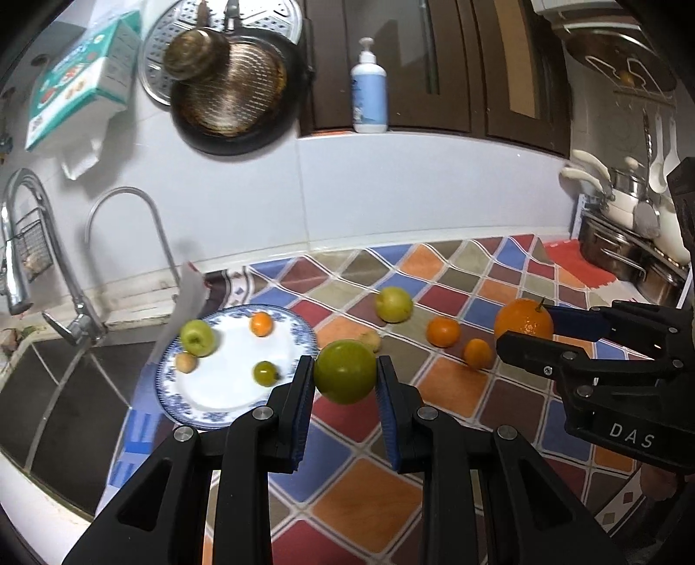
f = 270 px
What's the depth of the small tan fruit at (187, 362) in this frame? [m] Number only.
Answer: 0.290
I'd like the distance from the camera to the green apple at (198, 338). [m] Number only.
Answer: 0.303
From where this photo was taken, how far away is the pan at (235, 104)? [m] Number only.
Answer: 0.293
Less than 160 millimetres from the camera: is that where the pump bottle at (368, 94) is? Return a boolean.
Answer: false
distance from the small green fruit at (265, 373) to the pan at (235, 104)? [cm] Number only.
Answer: 36.9
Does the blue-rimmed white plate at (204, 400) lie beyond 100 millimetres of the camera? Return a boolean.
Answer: true
